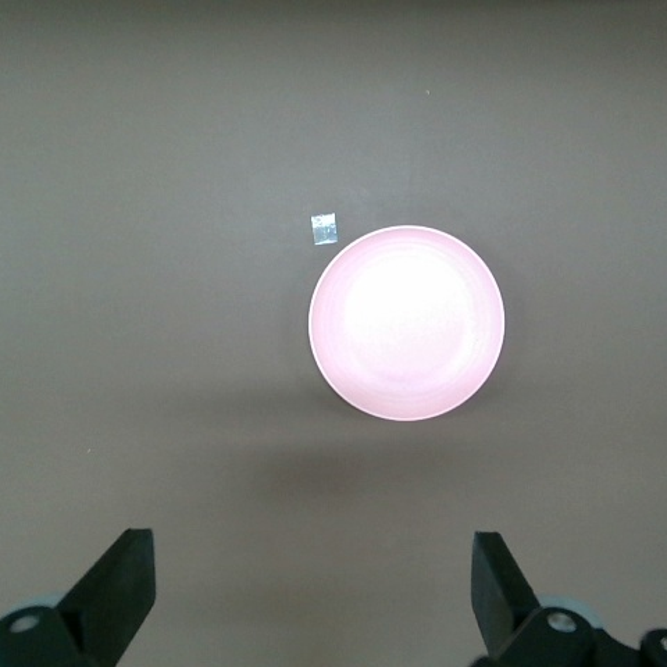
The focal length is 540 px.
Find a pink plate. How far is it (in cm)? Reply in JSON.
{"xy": [407, 313], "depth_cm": 55.7}
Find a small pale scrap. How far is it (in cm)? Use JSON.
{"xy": [324, 223], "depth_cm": 55.8}
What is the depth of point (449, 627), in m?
0.604
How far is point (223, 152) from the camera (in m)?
0.551
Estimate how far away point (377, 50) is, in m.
0.541
